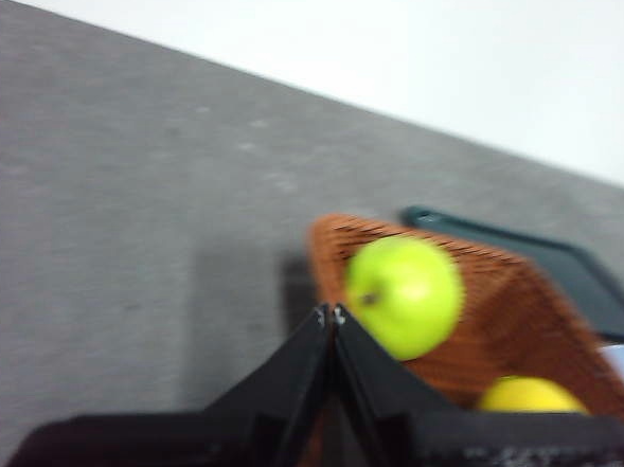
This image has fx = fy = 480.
Input: If the image is turned a quarter turn clockwise, does the lemon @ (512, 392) end up lower or higher than the green apple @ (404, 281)?
Output: lower
Input: With y measured downward from the top of the image, whose center has the lower y number, the green apple or the lemon?
Output: the green apple
Input: Which direction would be a mistaken instruction for sliding from the lemon over to the green apple in this image, right or left?
Output: right
Input: Relative to the basket @ (519, 327), is the camera's pointing error a leftward one?
Output: yes
Input: Treating the image as a 2D array with row 0 at the bottom, is the green apple in a lower-numbered row than the lemon?
Output: no
